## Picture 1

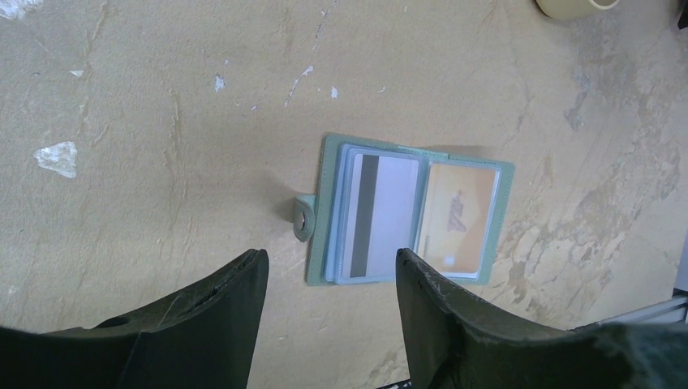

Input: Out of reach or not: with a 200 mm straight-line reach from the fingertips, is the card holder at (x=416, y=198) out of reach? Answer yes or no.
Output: no
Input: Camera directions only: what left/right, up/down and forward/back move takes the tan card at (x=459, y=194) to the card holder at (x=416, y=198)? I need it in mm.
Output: 35 mm to the left, 3 mm down, 10 mm back
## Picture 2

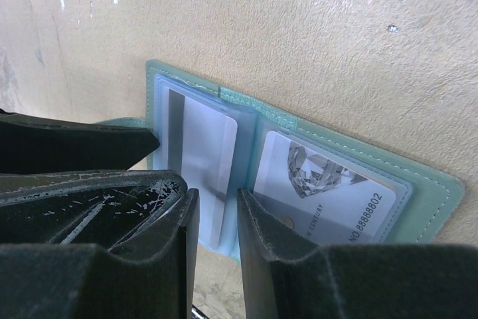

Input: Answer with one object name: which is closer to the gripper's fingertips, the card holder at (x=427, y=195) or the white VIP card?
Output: the white VIP card
